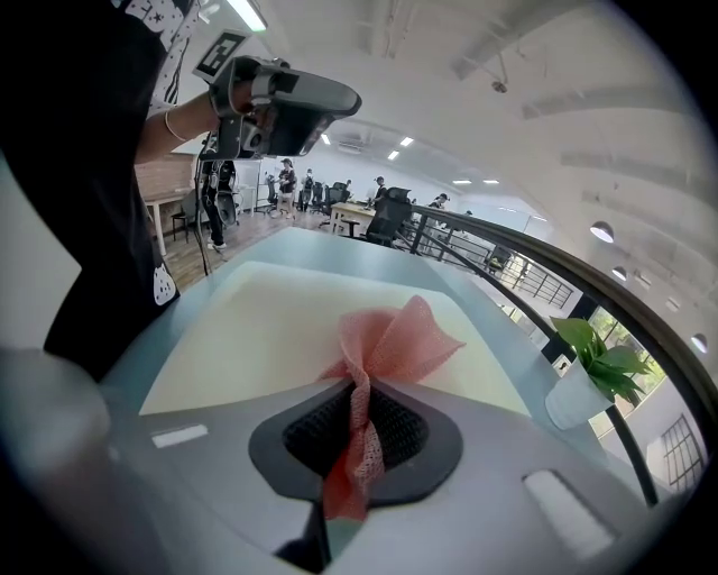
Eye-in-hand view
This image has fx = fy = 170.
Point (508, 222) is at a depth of 4.6 meters.
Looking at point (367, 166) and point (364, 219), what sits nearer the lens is point (364, 219).
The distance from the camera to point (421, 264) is 0.7 meters.
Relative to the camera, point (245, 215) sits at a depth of 3.8 meters.
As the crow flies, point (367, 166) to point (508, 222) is 5.5 meters.
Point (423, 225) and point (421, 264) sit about 1.0 meters from each other.
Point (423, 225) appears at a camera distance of 1.5 meters.
